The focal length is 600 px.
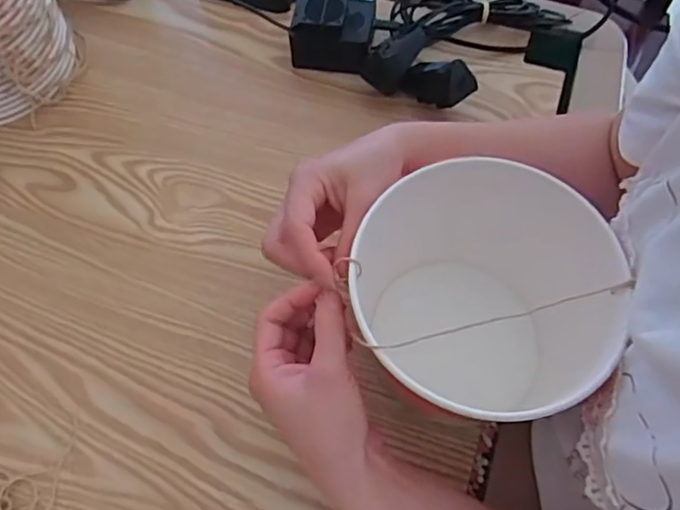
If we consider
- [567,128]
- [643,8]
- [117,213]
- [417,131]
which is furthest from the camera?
[643,8]

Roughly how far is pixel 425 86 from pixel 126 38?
31.8 cm

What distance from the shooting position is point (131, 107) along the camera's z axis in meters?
0.577

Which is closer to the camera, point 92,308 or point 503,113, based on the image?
point 92,308

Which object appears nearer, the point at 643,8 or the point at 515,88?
the point at 515,88

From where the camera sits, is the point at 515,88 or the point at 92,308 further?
the point at 515,88

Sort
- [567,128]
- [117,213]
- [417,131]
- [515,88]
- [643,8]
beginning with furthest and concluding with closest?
[643,8] → [515,88] → [117,213] → [567,128] → [417,131]

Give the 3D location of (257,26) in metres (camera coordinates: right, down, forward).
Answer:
(-0.086, -0.238, 0.619)

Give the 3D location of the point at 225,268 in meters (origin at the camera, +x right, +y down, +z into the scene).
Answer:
(-0.097, 0.011, 0.506)

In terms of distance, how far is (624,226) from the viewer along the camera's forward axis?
0.371 m

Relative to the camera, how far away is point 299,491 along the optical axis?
432 millimetres

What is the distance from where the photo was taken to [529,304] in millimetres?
491

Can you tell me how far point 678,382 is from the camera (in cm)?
28.7

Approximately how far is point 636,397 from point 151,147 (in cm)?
44.3

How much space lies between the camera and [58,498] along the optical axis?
42.8 cm

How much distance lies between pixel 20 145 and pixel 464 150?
41.1cm

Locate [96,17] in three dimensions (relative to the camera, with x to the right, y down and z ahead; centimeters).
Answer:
(-26.2, -25.4, 63.1)

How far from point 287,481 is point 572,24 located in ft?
1.700

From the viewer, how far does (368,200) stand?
0.390m

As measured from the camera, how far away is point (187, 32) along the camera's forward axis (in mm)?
622

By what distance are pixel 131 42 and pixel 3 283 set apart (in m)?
0.279

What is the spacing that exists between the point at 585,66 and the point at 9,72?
56.0 cm

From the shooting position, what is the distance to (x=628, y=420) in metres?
0.318
